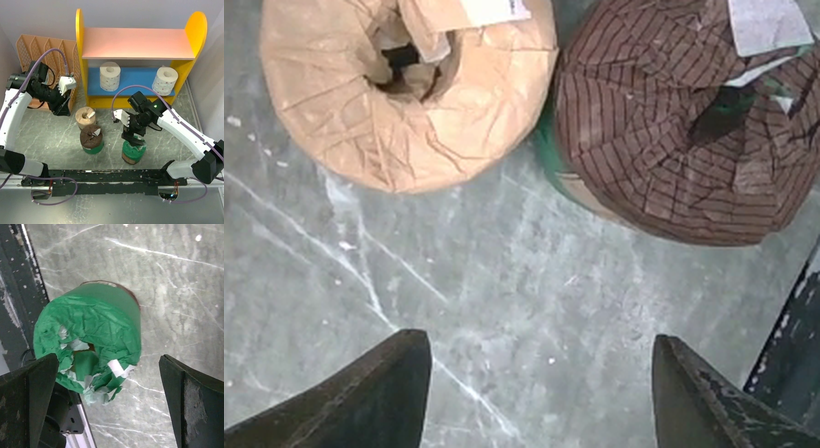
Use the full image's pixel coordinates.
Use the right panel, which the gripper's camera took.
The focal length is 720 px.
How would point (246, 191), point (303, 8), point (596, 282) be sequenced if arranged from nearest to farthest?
point (303, 8)
point (246, 191)
point (596, 282)

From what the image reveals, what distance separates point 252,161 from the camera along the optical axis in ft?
1.241

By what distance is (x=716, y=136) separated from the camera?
0.281m

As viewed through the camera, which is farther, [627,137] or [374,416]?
[627,137]

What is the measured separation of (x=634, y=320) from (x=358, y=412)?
318mm

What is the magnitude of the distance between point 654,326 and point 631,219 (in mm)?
137

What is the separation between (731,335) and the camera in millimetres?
422

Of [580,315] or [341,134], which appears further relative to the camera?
[580,315]

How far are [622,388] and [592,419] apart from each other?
2.5cm

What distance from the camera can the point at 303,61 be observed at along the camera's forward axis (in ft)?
0.880

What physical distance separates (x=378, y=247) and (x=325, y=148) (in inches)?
4.88

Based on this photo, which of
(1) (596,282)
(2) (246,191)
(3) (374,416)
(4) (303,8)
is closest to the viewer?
(3) (374,416)

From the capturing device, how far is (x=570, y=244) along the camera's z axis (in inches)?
15.90

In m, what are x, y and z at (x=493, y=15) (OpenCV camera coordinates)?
(-0.010, -0.074, 0.259)

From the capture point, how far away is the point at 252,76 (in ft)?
1.229

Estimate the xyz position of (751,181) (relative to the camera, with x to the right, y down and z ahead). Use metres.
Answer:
(0.090, -0.016, 0.276)

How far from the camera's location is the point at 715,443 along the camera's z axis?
0.328 feet

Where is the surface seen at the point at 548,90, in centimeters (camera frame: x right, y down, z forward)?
(1.1, -5.2, 28.7)

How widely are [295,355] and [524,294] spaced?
12.8 cm

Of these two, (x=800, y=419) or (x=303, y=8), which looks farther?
(x=800, y=419)

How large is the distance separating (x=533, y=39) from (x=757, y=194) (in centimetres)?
10.5

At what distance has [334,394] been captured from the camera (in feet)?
0.372

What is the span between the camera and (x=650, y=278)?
41.2cm
